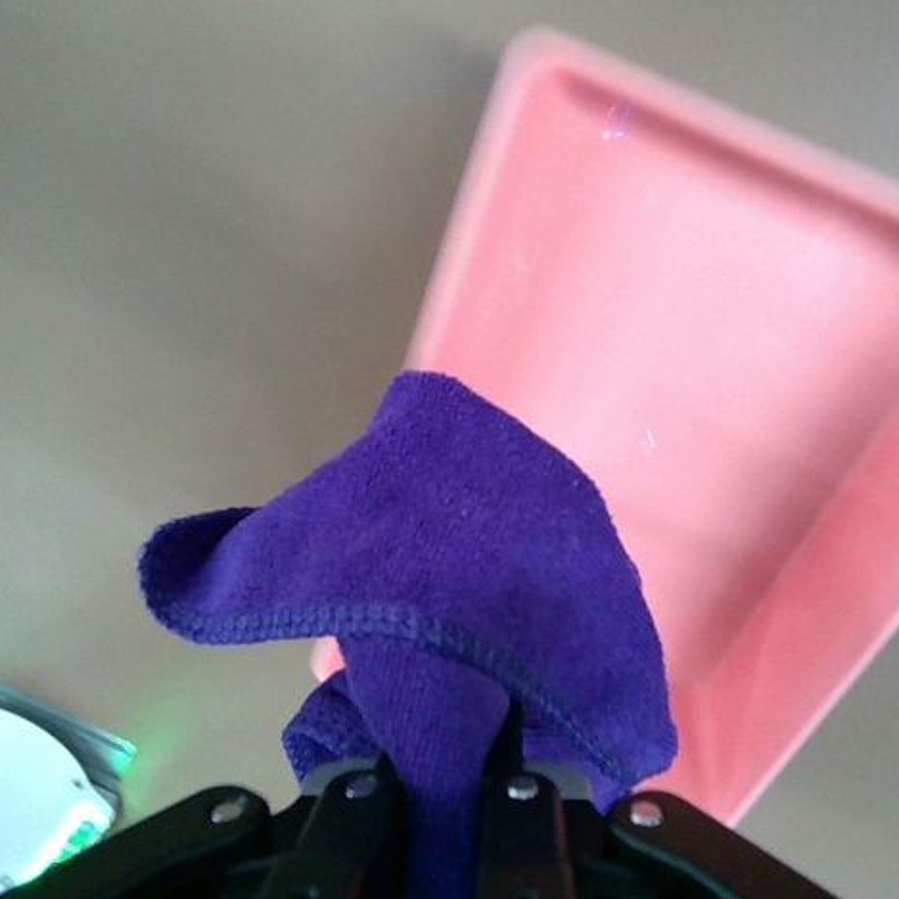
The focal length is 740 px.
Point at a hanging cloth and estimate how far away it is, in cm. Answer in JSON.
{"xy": [451, 537], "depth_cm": 14.4}
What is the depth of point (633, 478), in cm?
43.0
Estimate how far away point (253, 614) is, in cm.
13.2
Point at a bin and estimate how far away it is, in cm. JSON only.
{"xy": [719, 365], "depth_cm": 39.3}
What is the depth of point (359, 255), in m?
0.394
